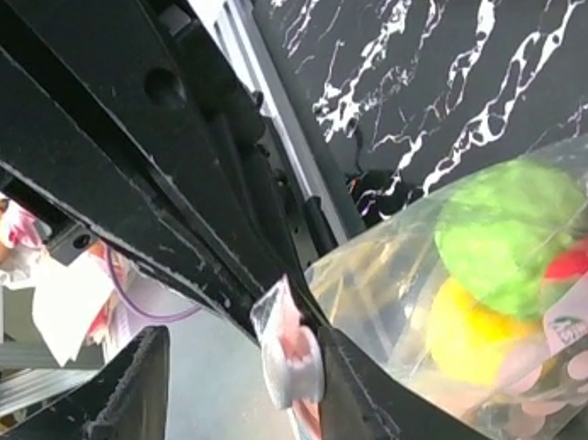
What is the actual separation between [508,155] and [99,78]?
1.135 feet

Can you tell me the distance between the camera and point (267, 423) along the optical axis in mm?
627

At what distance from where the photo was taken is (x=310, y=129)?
0.63 m

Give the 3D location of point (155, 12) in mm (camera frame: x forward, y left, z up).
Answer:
(169, 35, 52)

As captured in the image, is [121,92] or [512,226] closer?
[121,92]

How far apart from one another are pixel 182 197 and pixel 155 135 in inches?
0.59

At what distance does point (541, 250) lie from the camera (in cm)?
29.6

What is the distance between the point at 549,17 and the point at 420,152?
0.13 metres

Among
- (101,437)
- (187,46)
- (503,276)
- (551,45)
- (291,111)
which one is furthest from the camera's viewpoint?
(291,111)

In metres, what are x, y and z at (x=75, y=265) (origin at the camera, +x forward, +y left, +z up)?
(0.945, 0.317, -0.067)

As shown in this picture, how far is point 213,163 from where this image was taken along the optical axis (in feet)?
0.49

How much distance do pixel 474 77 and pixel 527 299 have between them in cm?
21.7

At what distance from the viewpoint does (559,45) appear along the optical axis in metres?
0.41

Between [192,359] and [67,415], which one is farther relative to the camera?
[192,359]

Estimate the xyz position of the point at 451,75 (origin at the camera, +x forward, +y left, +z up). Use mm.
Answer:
(487, -111, 102)

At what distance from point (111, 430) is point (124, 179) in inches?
2.90

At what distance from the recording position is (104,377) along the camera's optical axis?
0.11m

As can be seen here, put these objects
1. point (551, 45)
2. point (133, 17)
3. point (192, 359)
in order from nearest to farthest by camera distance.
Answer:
point (133, 17)
point (551, 45)
point (192, 359)

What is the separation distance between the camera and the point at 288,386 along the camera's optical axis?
5.83 inches

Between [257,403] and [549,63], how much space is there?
0.41m

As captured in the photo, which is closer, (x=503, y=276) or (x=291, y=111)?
(x=503, y=276)

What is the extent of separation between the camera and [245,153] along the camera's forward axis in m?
0.19

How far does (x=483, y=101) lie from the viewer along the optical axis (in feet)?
1.51
